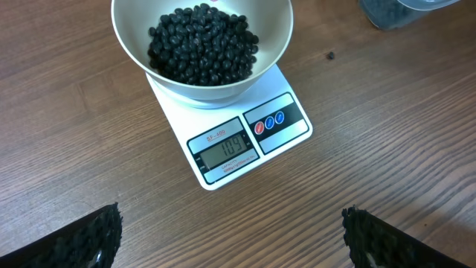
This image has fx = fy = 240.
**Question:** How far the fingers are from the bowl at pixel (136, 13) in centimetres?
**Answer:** 24.0 cm

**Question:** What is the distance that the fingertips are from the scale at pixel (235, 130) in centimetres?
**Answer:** 18.9 cm

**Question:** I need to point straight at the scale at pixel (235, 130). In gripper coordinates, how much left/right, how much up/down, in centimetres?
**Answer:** 0.4 cm to the left / 4.7 cm down

